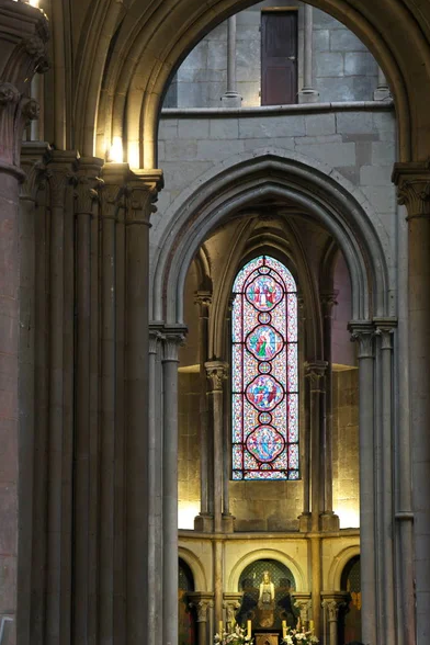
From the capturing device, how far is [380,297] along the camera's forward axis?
26797 millimetres

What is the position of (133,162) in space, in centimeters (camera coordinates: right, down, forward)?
(-83, -162, 1780)

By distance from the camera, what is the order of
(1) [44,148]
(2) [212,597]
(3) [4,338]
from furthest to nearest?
(2) [212,597] > (1) [44,148] > (3) [4,338]

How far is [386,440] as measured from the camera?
26.5 metres

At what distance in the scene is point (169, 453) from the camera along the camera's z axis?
27529 mm

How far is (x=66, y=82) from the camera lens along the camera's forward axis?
16.7 metres

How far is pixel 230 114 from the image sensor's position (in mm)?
28082

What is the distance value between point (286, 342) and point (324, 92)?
6.83m

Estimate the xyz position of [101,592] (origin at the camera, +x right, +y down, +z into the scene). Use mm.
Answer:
(-1083, 2578, 16716)

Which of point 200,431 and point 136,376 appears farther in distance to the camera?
point 200,431

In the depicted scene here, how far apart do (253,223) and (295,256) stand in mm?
1289

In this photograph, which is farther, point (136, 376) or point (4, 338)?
point (136, 376)

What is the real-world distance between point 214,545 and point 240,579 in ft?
2.88

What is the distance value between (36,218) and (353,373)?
729 inches

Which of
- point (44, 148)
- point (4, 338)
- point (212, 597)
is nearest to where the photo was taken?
point (4, 338)

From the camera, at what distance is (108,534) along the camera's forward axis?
662 inches

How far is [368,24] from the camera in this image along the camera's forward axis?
18254 mm

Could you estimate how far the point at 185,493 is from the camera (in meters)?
33.6

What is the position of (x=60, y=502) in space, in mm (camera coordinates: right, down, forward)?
(-1404, 1644, 15975)

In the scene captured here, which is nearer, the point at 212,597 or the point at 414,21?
the point at 414,21

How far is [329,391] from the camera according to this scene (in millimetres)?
33717

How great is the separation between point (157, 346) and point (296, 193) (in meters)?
3.31

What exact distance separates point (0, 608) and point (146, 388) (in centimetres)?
669
